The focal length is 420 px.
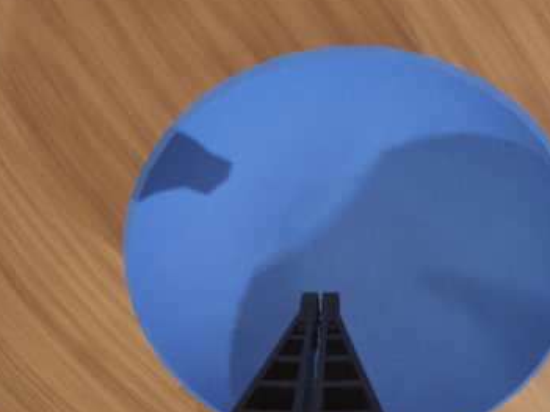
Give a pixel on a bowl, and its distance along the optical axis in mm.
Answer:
(365, 221), 180 mm

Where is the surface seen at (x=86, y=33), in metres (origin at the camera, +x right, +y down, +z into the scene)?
(-0.094, -0.080, 0.177)

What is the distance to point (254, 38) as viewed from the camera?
0.17m

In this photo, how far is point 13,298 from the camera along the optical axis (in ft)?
0.81

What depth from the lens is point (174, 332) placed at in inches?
6.98

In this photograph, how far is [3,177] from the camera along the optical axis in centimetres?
21.5

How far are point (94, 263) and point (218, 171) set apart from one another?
0.11 metres

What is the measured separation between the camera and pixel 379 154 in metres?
0.17

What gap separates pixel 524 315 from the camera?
0.508 ft

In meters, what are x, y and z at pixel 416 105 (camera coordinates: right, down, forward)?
(0.051, -0.037, 0.143)

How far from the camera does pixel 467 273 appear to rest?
0.576ft

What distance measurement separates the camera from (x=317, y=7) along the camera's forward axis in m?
0.16

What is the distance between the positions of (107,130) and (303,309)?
127mm
